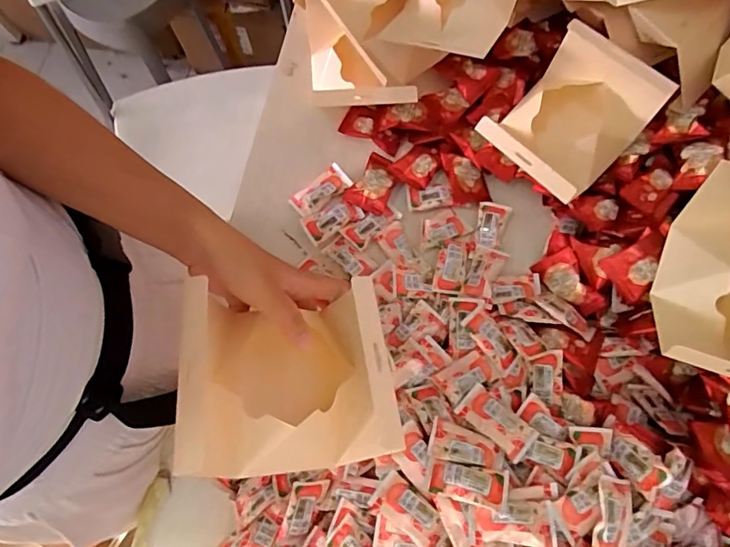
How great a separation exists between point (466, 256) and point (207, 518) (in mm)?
409

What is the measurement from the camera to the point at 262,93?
89.8cm

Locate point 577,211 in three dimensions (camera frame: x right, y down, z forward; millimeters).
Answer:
(244, -72, 561)

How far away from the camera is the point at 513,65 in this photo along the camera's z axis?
0.625 metres

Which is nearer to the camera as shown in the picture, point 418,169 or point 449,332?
point 449,332

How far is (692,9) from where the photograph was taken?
0.504 meters

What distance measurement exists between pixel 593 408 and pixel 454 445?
0.158m

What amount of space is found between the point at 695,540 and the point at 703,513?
0.092ft

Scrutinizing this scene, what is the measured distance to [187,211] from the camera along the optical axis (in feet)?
1.130

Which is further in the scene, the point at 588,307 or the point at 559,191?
the point at 588,307

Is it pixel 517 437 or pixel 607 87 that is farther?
pixel 607 87

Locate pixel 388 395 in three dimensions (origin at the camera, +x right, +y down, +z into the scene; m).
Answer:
(0.016, 0.084, 0.336)

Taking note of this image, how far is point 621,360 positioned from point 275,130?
19.68 inches

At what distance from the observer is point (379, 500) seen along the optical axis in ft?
1.505

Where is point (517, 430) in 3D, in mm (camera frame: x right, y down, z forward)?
(148, 152, 475)

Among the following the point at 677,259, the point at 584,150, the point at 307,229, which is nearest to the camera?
the point at 677,259

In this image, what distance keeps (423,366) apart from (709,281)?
27.7 centimetres

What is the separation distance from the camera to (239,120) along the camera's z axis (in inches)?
35.85

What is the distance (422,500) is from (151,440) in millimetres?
255

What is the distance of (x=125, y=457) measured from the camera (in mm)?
424

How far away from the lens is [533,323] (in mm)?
545

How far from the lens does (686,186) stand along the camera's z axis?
0.517m

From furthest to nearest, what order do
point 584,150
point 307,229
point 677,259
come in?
point 307,229 → point 584,150 → point 677,259
